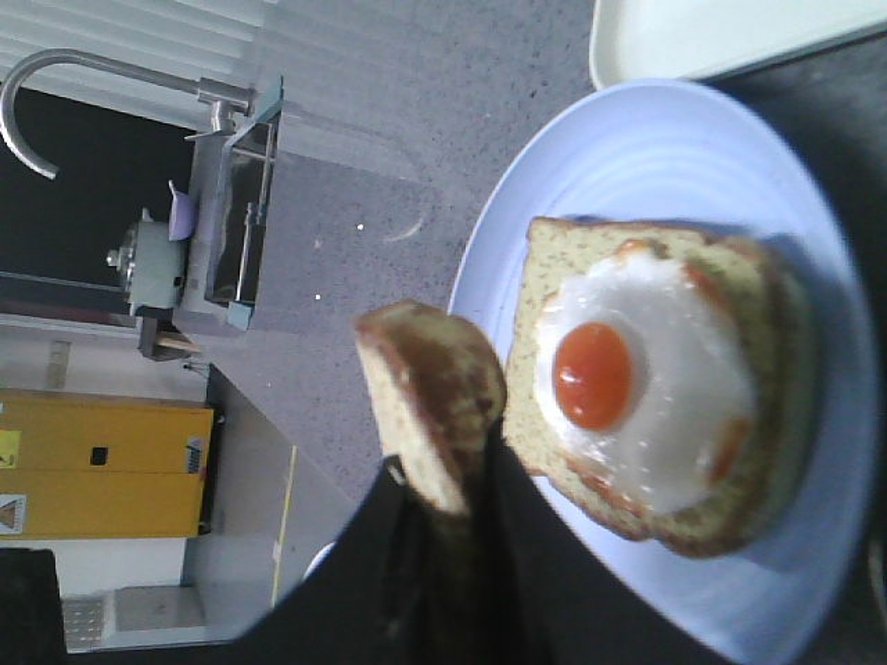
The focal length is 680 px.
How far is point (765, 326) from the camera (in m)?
0.194
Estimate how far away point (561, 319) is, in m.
0.256
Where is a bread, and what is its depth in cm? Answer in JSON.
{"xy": [768, 301], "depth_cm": 19.4}
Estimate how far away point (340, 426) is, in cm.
55.4
